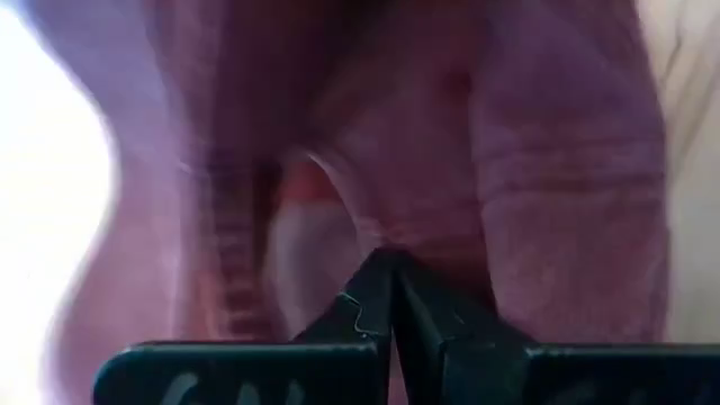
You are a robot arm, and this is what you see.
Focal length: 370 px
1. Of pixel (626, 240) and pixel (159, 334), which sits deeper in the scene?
pixel (159, 334)
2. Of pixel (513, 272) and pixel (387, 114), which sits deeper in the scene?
pixel (387, 114)
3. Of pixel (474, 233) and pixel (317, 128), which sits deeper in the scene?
pixel (317, 128)
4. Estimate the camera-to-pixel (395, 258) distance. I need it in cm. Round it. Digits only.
10
